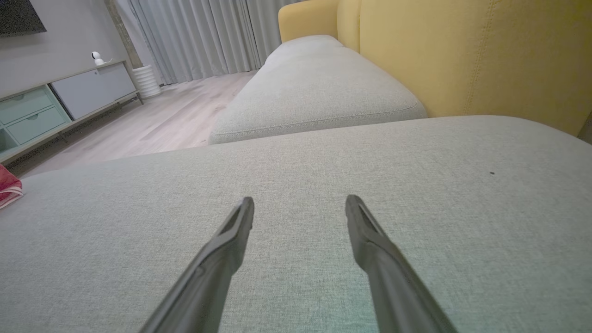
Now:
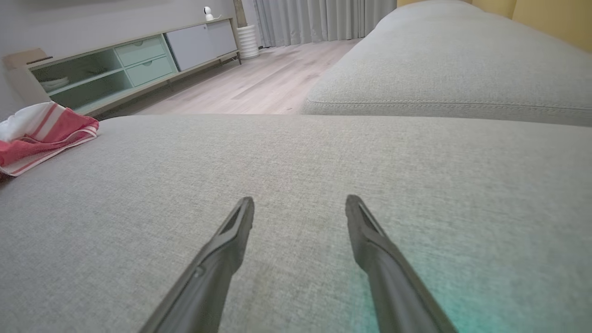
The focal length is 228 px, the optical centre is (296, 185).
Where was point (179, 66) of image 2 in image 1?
[71, 115]
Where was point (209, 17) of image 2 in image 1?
[98, 62]
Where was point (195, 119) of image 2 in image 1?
[120, 162]
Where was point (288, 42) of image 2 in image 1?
[190, 78]
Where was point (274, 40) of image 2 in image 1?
[175, 77]
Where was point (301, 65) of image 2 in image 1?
[207, 99]
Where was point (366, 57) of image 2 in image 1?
[252, 95]
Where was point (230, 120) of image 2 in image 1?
[152, 158]
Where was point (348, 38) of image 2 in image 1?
[247, 70]
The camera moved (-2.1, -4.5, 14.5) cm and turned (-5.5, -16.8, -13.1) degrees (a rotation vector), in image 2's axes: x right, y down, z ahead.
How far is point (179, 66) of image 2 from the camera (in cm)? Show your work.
Match in image 1: (71, 115)
Lens distortion: too large to triangulate
Depth ≈ 204.9 cm
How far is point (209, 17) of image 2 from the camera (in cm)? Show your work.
Match in image 1: (98, 62)
Lens distortion: too large to triangulate
Depth ≈ 241.8 cm
